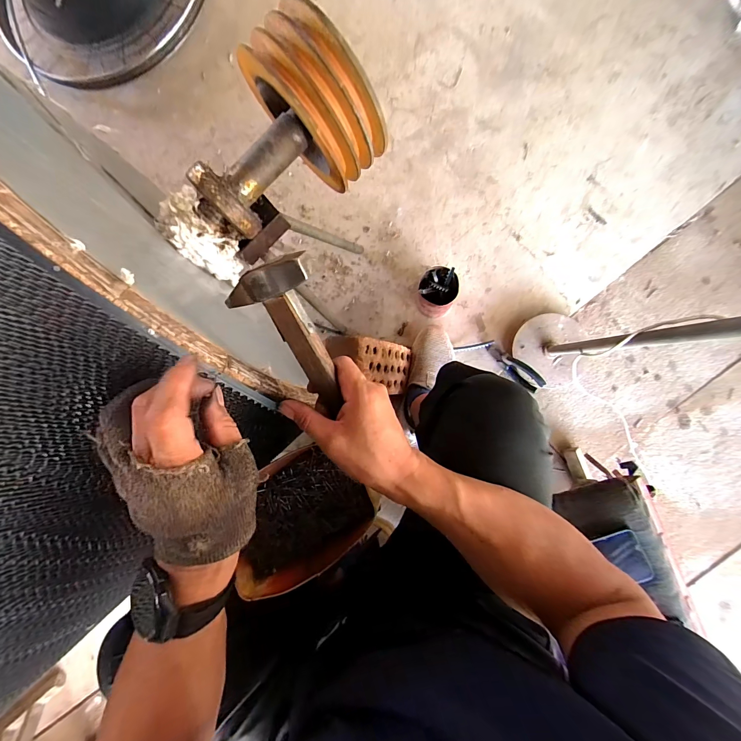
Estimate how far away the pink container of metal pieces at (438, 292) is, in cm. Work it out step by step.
Opposite edges: (438, 265), (438, 318)
Real size ≈ 11.9 cm
Size in pixels = 318 - 265 = 53 px
Focal length ≈ 340 px
Distance from the camera = focal length · real size / size in pixels = 340 · 11.9 / 53 = 76.3 cm
